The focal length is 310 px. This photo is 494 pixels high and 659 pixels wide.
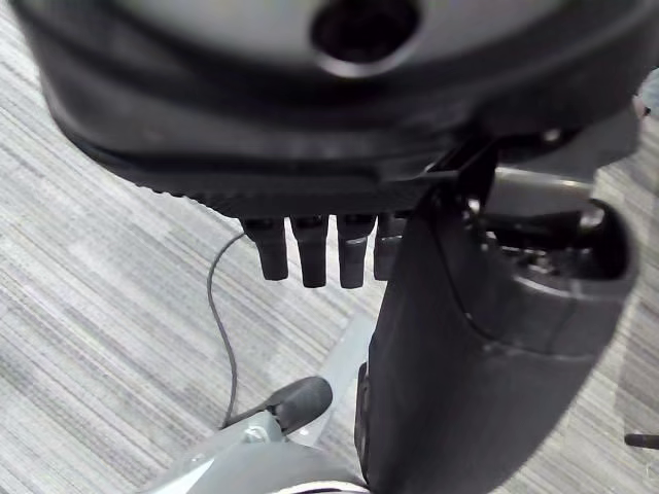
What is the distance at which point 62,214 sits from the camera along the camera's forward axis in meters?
0.54

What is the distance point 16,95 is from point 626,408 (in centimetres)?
140.5

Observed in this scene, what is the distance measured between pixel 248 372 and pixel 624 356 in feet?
2.73

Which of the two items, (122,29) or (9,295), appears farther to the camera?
(9,295)

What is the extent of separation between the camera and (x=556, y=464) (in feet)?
1.97

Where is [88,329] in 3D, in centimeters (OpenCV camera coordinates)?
(-41.7, 11.4, 49.9)

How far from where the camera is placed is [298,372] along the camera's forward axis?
54.7cm

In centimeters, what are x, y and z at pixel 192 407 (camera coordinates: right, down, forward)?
(-24.6, 23.6, 49.6)

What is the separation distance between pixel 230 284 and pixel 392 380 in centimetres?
53.9

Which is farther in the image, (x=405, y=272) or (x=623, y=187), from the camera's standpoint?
(x=623, y=187)

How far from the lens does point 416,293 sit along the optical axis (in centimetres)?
6.1

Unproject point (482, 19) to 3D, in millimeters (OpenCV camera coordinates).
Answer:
(17, -30, 39)

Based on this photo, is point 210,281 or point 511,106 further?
point 210,281

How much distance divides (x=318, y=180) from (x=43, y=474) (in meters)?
0.68

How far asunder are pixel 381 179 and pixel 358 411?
0.10 meters

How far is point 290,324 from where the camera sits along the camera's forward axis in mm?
565

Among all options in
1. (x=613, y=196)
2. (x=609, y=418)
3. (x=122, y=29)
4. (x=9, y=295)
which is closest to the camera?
(x=122, y=29)

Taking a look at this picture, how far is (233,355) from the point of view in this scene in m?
0.53

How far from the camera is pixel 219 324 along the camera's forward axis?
1.756 feet

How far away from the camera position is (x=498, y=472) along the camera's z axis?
2.61 inches

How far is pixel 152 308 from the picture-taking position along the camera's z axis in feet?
1.72

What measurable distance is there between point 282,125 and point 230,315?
21.56 inches

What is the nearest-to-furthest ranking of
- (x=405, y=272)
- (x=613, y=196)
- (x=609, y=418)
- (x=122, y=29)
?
(x=122, y=29) < (x=405, y=272) < (x=609, y=418) < (x=613, y=196)
